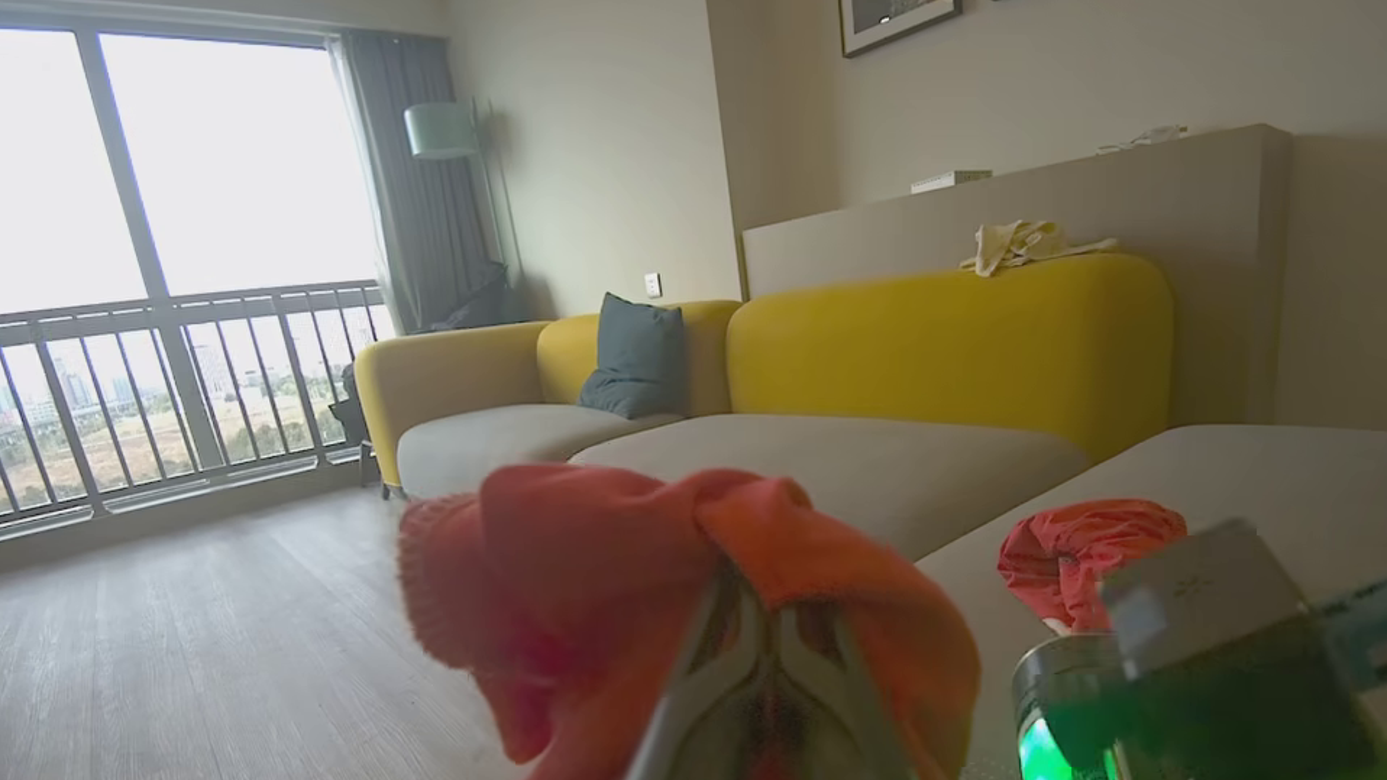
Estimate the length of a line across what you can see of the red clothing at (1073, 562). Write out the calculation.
Actual size ≈ 12.1 cm
Endpoints: (1034, 610), (1126, 499)
Apparent size = sqrt((1126 - 1034)^2 + (610 - 499)^2) = 144 px
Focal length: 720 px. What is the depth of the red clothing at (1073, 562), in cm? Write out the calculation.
Distance from the camera = focal length * actual size / apparent size = 720 * 12.1 / 144 = 60.5 cm
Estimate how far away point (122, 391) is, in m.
2.783
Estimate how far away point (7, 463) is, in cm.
255.4
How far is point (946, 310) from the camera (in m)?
1.529
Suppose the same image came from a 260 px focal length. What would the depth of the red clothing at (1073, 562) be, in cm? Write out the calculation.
Distance from the camera = focal length * actual size / apparent size = 260 * 12.1 / 144 = 21.8 cm
